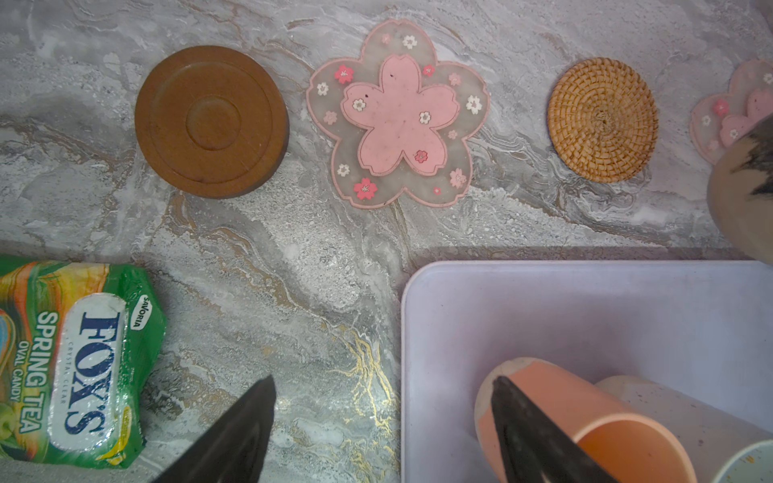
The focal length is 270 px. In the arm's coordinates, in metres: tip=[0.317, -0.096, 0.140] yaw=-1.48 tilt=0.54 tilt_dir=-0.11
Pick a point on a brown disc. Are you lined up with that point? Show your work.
Brown disc: pixel (210, 111)
Where the gripper would land: (365, 312)
Gap right in the image ≈ -0.119 m
Gap up in the image ≈ 0.149 m
Image right, in the arm's axes = (cos(yaw), sin(yaw)) = (cos(-1.48), sin(-1.48)) = (0.091, -0.996)
Image up, in the arm's axes = (-sin(yaw), cos(yaw)) = (0.996, 0.091)
Move = gap right × image right + gap up × image up = -0.119 × (0.091, -0.996) + 0.149 × (0.996, 0.091) = (0.138, 0.132) m
Target = tip + move = (0.317, -0.096) + (0.138, 0.132) = (0.455, 0.036) m
Distance to move = √(0.138² + 0.132²) = 0.191 m
Lined up (within 0.02 m)? 0.191 ≥ 0.02, so no
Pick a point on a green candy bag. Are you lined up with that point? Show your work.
Green candy bag: pixel (81, 317)
Where the gripper would land: (365, 312)
Gap right in the image ≈ -0.190 m
Gap up in the image ≈ 0.006 m
Image right, in the arm's axes = (cos(yaw), sin(yaw)) = (cos(-1.48), sin(-1.48)) = (0.091, -0.996)
Image up, in the arm's axes = (-sin(yaw), cos(yaw)) = (0.996, 0.091)
Move = gap right × image right + gap up × image up = -0.190 × (0.091, -0.996) + 0.006 × (0.996, 0.091) = (-0.011, 0.190) m
Target = tip + move = (0.317, -0.096) + (-0.011, 0.190) = (0.306, 0.094) m
Distance to move = √((-0.011)² + 0.190²) = 0.190 m
Lined up (within 0.02 m)? 0.190 ≥ 0.02, so no
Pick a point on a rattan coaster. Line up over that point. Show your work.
Rattan coaster: pixel (602, 111)
Where the gripper would land: (365, 312)
Gap right in the image ≈ 0.217 m
Gap up in the image ≈ 0.165 m
Image right, in the arm's axes = (cos(yaw), sin(yaw)) = (cos(-1.48), sin(-1.48)) = (0.091, -0.996)
Image up, in the arm's axes = (-sin(yaw), cos(yaw)) = (0.996, 0.091)
Move = gap right × image right + gap up × image up = 0.217 × (0.091, -0.996) + 0.165 × (0.996, 0.091) = (0.184, -0.201) m
Target = tip + move = (0.317, -0.096) + (0.184, -0.201) = (0.501, -0.297) m
Distance to move = √(0.184² + (-0.201)²) = 0.273 m
Lined up before the move (within 0.02 m)? 0.273 ≥ 0.02, so no
